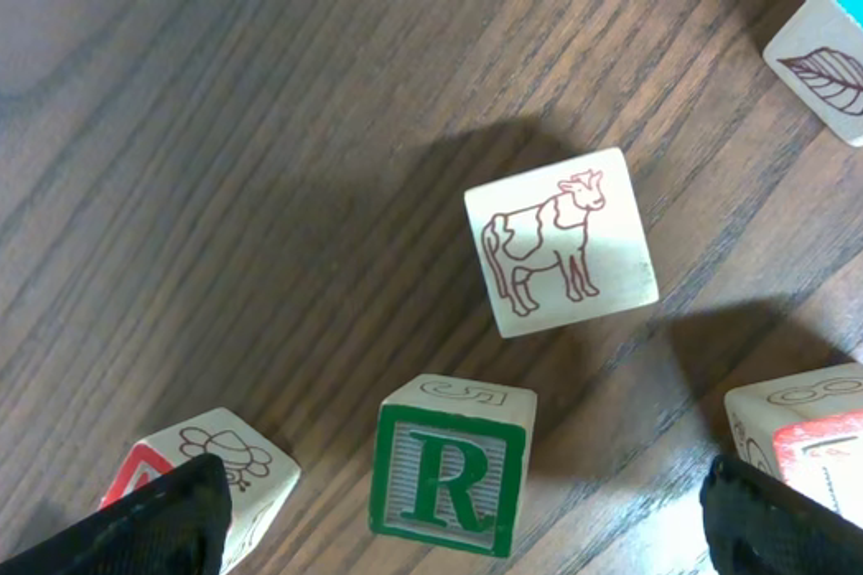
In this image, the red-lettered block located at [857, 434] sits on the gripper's right.
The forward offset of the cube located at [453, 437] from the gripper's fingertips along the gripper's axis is 1.1 cm.
